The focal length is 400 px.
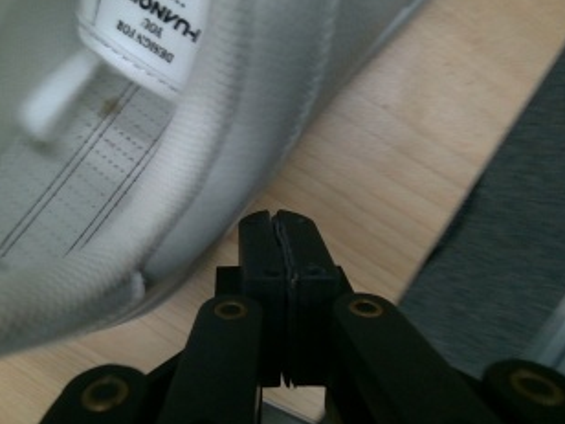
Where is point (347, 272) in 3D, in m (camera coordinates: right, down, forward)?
(0.024, 0.023, 0.157)

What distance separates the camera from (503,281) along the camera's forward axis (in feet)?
2.65

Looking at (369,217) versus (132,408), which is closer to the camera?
(132,408)

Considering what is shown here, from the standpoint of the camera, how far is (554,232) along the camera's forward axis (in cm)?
80.6

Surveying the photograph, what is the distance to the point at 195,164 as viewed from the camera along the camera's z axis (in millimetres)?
87

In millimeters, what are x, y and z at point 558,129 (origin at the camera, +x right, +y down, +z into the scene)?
(508, -153, 796)

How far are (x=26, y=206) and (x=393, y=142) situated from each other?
5.32 inches

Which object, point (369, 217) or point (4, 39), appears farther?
point (369, 217)

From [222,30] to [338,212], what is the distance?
95mm

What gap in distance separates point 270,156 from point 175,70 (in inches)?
1.36

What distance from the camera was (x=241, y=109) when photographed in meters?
0.08

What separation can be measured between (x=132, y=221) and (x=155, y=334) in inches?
3.07

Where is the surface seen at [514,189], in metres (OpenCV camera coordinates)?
(0.436, -0.042, 0.804)

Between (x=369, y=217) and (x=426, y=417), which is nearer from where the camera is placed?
(x=426, y=417)

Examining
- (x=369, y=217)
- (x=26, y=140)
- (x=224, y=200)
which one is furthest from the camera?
(x=369, y=217)

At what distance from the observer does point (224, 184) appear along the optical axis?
93 millimetres

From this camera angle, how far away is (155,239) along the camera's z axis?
94 mm

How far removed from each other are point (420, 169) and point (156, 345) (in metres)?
0.12

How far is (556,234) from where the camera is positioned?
80.6 centimetres

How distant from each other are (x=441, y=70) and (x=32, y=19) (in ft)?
0.46

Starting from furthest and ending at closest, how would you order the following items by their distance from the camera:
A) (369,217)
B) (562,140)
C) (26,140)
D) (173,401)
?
(562,140)
(369,217)
(26,140)
(173,401)

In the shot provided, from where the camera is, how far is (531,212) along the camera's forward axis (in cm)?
80.5

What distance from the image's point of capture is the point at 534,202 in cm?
80.4
